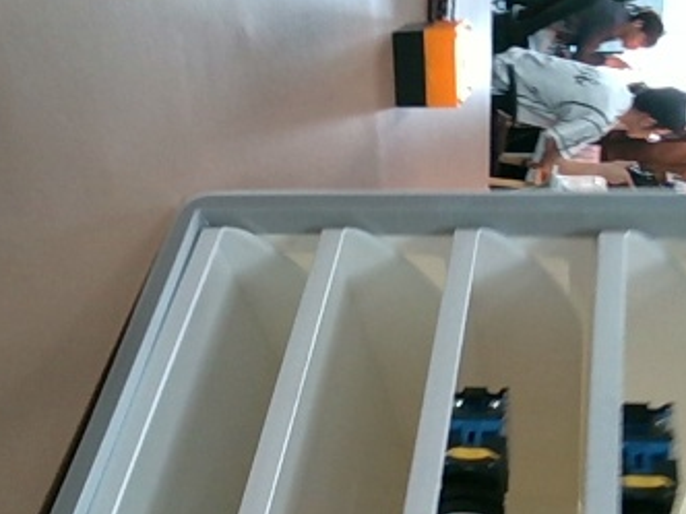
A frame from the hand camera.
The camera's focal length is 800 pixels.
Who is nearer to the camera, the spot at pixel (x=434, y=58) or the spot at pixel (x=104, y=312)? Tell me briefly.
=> That would be the spot at pixel (x=104, y=312).
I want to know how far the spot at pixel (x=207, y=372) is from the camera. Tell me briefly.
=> 0.397 metres.
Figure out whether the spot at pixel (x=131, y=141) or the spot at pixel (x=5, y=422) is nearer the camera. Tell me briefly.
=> I'd say the spot at pixel (x=5, y=422).
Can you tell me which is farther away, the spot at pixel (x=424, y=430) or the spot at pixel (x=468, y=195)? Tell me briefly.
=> The spot at pixel (x=468, y=195) is more distant.
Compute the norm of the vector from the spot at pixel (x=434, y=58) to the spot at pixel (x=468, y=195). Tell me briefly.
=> I get 0.473 metres.
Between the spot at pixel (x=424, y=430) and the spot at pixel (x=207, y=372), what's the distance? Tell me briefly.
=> About 0.127 metres apart.
